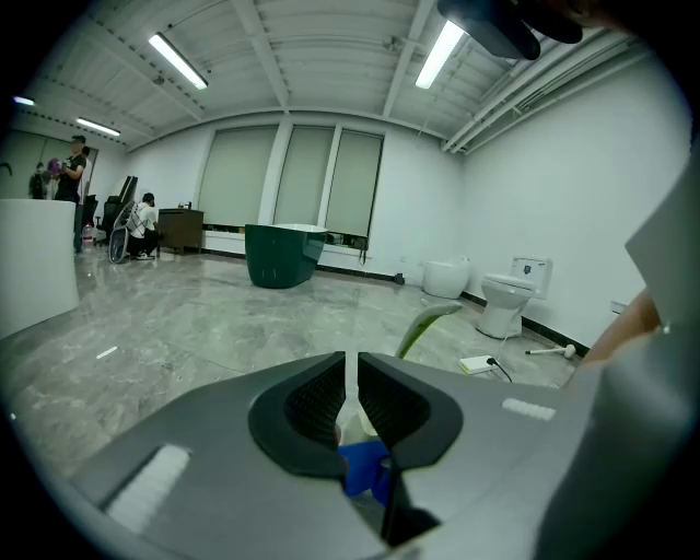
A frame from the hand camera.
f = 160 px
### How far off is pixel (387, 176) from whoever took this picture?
Roughly 2.45 m

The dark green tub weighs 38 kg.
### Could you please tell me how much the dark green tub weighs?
The dark green tub weighs 38 kg.

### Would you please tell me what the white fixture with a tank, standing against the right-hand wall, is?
A toilet

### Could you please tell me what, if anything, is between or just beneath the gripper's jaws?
A white and blue object

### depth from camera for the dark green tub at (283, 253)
Roughly 1.22 m

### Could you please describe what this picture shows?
A fisheye view over a gripper shows a bright room with a shiny grey marbled floor, a dark green tub, a white toilet, tall covered windows and a few people in the background on the left.

